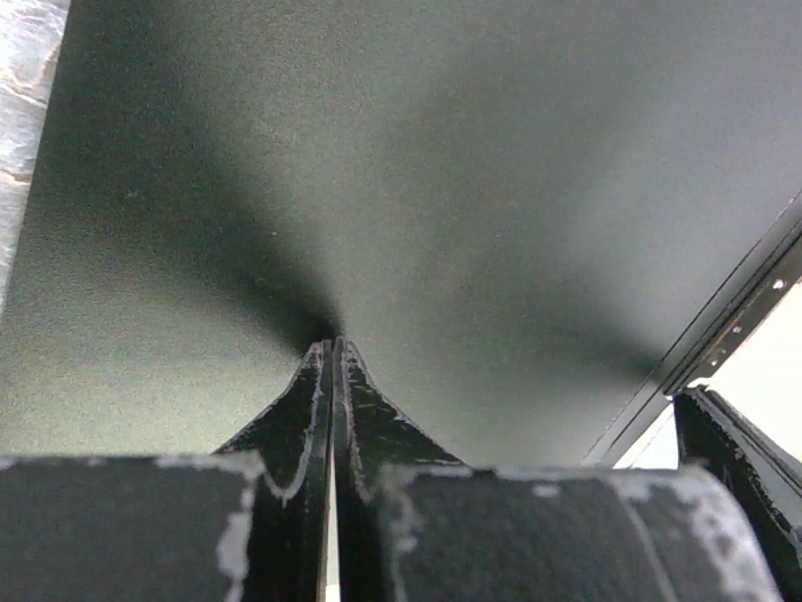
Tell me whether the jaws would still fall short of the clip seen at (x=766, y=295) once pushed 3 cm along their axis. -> yes
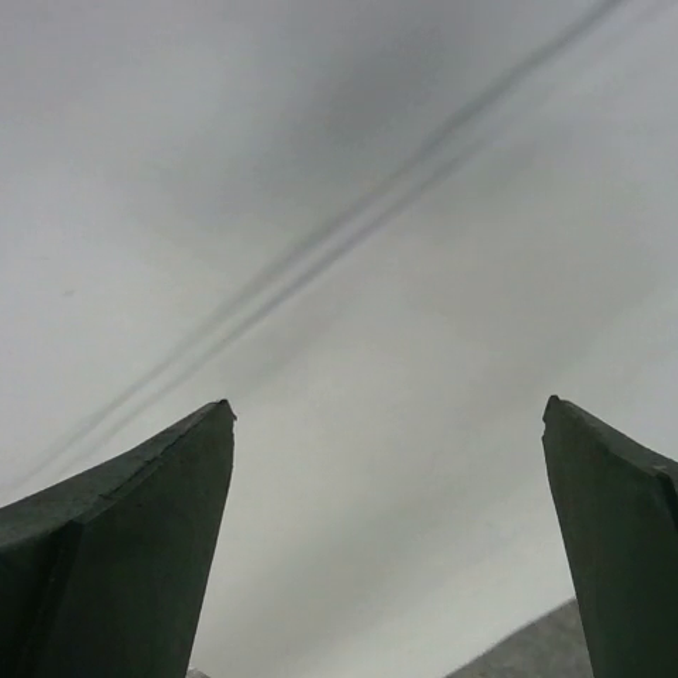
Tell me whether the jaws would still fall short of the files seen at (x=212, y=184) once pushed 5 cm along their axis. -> yes
